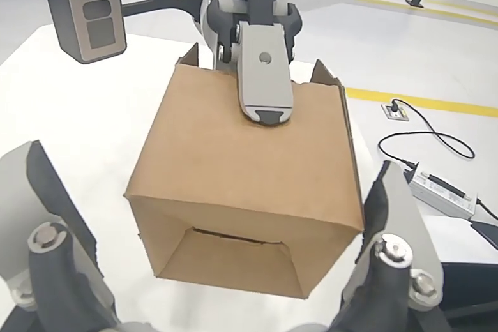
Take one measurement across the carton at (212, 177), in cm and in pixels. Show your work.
Physical size ≈ 8.0 cm
Edge pixels: (134, 168), (359, 196)
Apparent size = √((359 - 134)² + (196 - 168)²) = 227 px
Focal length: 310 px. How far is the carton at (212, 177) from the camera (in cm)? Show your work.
Depth = focal length × physical size / apparent size = 310 × 8.0 / 227 = 10.9 cm
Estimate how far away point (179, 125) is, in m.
0.12
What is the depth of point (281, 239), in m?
0.12
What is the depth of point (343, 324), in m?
0.07
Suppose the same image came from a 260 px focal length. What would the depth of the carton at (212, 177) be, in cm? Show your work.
Depth = focal length × physical size / apparent size = 260 × 8.0 / 227 = 9.2 cm
